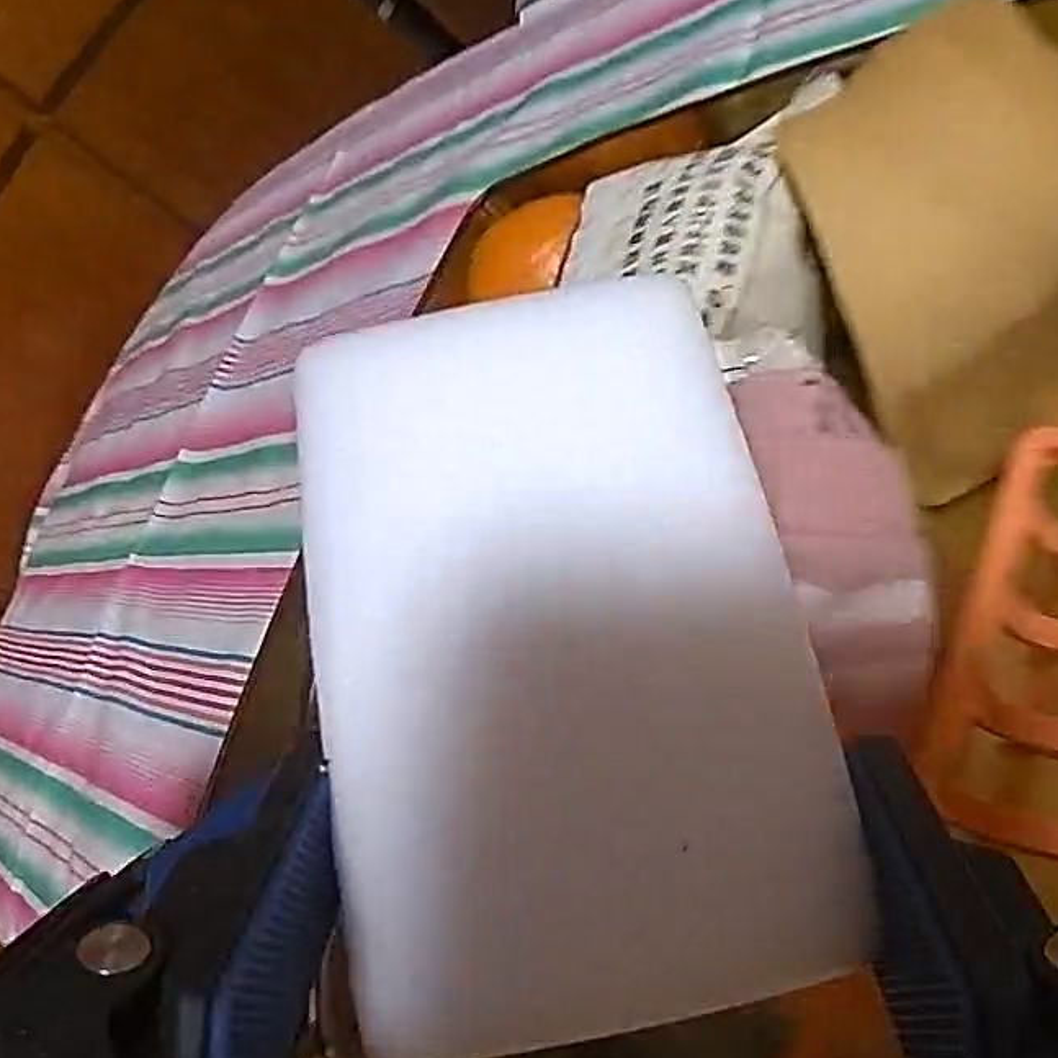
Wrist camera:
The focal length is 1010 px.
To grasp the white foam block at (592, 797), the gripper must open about 5.6 centimeters.
